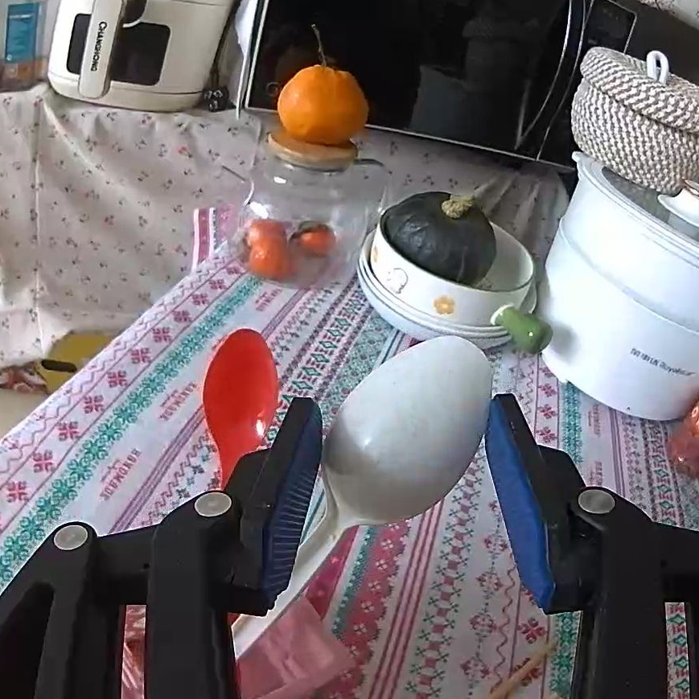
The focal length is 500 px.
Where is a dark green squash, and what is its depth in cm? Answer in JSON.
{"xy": [436, 231], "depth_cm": 40.9}
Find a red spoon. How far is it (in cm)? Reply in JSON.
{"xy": [240, 387], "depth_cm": 16.0}
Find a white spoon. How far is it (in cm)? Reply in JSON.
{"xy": [400, 442], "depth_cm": 10.8}
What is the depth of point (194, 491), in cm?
25.6
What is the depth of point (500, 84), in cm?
55.6
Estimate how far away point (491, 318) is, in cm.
40.9
